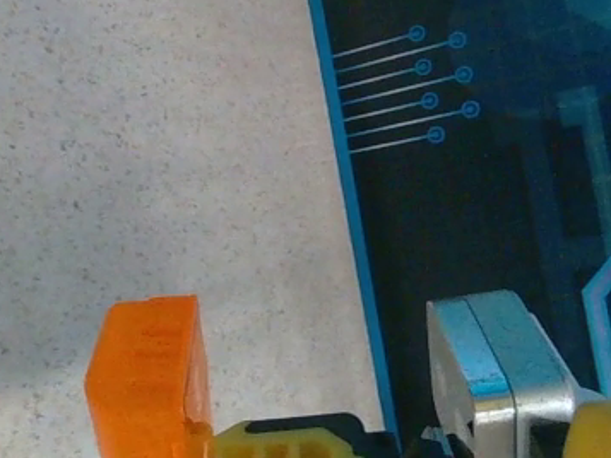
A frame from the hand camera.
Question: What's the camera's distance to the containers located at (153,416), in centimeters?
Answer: about 13.6 cm

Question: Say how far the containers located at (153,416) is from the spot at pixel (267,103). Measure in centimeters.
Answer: about 45.9 cm

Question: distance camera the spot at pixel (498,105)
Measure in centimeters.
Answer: about 68.9 cm

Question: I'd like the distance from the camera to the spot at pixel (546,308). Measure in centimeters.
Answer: about 69.1 cm

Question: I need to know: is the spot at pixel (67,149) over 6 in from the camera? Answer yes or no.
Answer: yes

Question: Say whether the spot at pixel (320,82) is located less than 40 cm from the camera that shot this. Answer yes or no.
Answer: no

